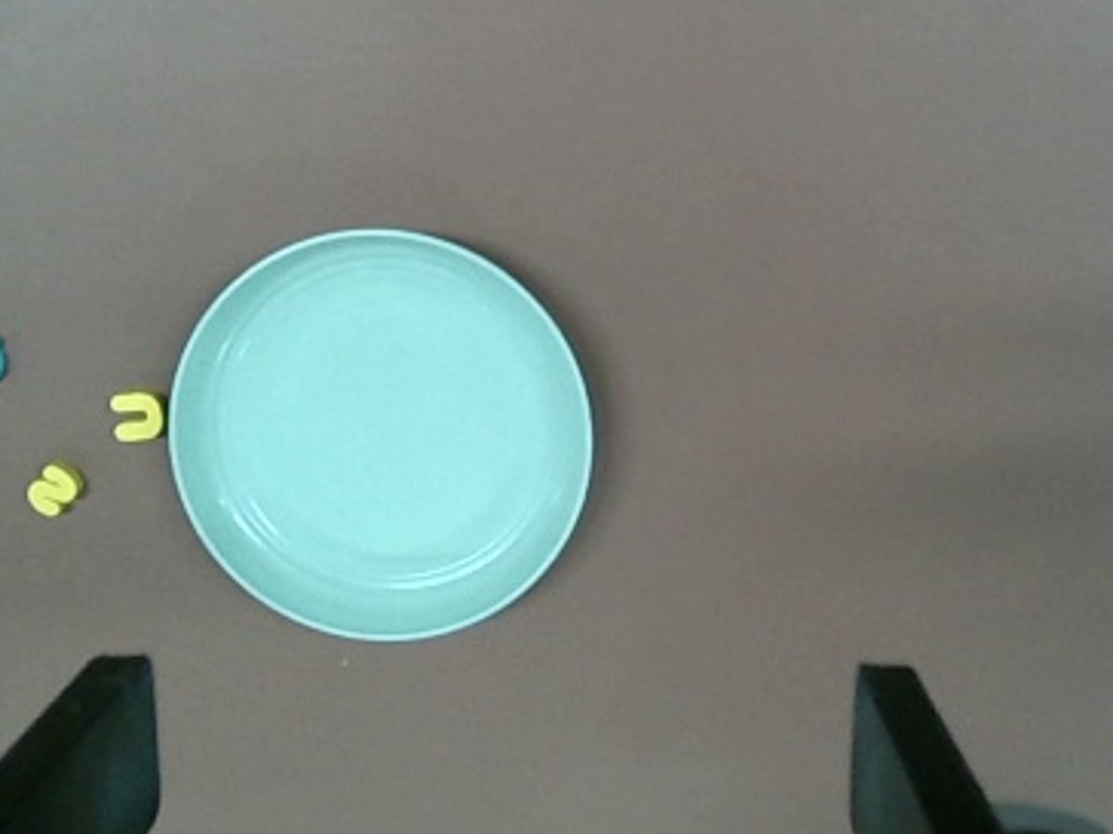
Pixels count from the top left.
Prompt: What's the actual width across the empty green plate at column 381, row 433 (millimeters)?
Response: about 199mm

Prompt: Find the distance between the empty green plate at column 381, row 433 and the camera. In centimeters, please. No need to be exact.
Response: about 57cm

